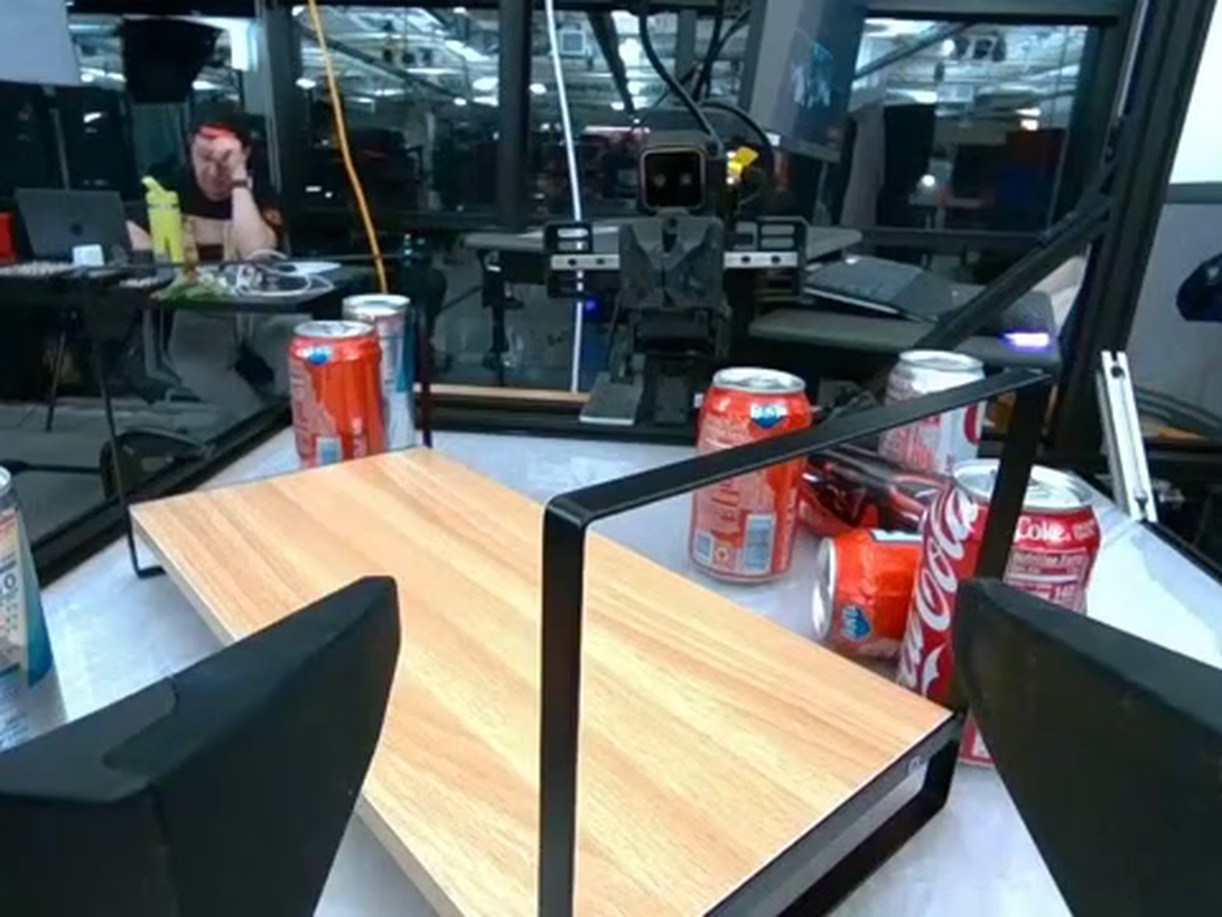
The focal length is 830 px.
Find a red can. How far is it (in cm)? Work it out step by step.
Position in the image: (337, 398)
Edge pixels: (291, 395), (380, 392)
Span in pixels = sqrt((380 - 291)**2 + (395 - 392)**2) = 89 px
Real span ~ 6.2 cm
Depth = focal length * real span / span in pixels = 830 * 6.2 / 89 = 57.8 cm
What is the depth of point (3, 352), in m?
3.187
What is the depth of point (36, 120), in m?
2.725
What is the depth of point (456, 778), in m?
0.278
